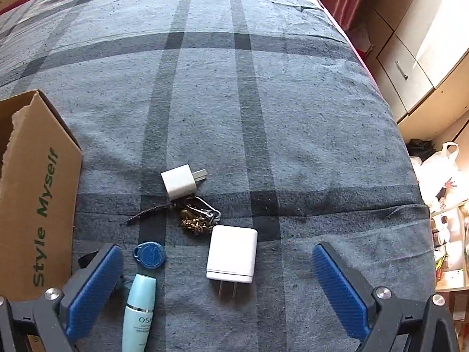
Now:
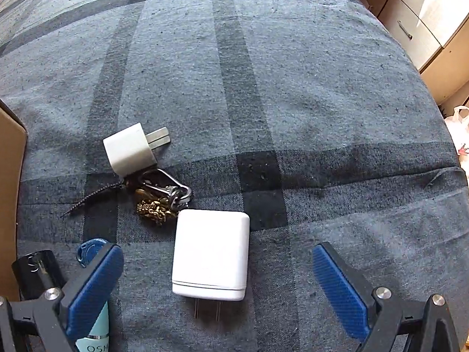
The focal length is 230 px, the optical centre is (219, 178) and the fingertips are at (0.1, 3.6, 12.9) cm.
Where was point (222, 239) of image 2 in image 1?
[241, 245]
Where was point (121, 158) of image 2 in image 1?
[175, 188]
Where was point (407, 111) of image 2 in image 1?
[377, 161]
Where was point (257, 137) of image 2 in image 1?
[265, 181]
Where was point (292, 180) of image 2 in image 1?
[285, 211]
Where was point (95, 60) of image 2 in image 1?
[141, 101]
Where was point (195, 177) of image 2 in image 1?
[222, 204]
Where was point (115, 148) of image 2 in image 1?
[171, 181]
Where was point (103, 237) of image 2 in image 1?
[156, 241]
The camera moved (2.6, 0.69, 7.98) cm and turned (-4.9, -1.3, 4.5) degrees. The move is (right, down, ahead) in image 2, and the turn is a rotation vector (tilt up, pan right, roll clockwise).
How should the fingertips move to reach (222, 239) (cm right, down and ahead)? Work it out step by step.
Match in image 1: (241, 245)
Lens distortion: too large to triangulate
Estimated depth ≈ 12.1 cm
Right of the camera = (x − centre x) × depth / focal length = (222 − 219) × 12.1 / 230 = 0.2 cm
Down from the camera = (y − centre y) × depth / focal length = (239 − 178) × 12.1 / 230 = 3.2 cm
From the fingertips = (right, down, depth) − fingertips = (0.2, 3.2, 12.1) − (0.1, 3.6, 12.9) = (0.1, -0.4, -0.8) cm
Between the fingers? yes
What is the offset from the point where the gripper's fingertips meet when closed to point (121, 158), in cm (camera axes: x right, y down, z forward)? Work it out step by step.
Match in image 1: (175, 188)
Lens distortion: too large to triangulate
Estimated depth ≈ 13.7 cm
Right of the camera ≈ -6.2 cm
Down from the camera ≈ -1.2 cm
From the fingertips = (right, down, depth) − fingertips = (-6.2, -1.2, 13.7) − (0.1, 3.6, 12.9) = (-6.3, -4.8, 0.8) cm
Between the fingers? no
